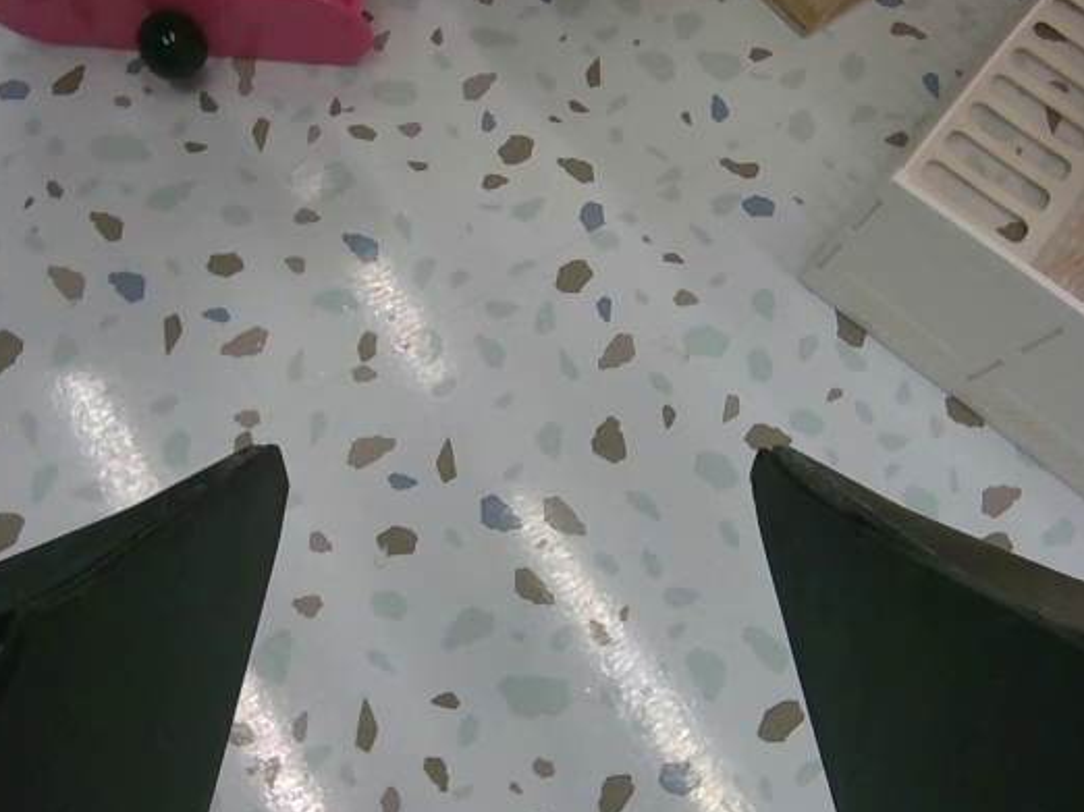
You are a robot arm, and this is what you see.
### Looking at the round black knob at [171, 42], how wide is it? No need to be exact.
Width-wise, the round black knob at [171, 42] comes in at 3 centimetres.

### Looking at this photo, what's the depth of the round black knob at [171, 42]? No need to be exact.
The round black knob at [171, 42] is at a depth of 36 centimetres.

